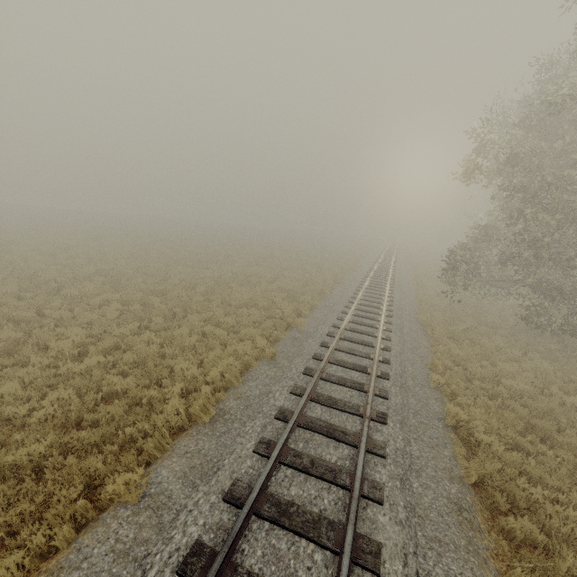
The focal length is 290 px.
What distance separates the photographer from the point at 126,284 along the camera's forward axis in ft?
54.0

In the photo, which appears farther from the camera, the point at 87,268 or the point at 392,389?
the point at 87,268

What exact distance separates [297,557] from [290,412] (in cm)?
293

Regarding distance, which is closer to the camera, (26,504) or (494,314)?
(26,504)

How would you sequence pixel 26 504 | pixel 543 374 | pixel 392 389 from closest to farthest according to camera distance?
pixel 26 504
pixel 392 389
pixel 543 374

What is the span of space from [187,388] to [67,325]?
6.14 metres

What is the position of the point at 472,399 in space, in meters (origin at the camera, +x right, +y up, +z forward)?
(5.94, -3.58, 9.29)

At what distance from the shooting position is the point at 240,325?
12633 mm

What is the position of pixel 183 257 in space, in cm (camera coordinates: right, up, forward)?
(-882, 261, 2423)

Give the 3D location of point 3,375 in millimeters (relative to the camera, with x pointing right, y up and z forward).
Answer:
(-7746, -2362, 7832)

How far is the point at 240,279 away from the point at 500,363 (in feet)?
49.3

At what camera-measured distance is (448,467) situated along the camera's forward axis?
616 cm

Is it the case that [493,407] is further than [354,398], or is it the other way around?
[493,407]

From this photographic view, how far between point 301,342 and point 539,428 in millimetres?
7435

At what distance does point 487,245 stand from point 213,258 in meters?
20.0

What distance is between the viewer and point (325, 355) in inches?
387

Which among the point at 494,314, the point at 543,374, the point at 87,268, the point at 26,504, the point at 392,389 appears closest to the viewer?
the point at 26,504

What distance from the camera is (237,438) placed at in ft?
20.1

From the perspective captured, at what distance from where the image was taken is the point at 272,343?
11602mm

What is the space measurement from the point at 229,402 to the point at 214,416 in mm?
615

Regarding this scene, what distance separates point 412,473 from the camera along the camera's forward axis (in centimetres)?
584
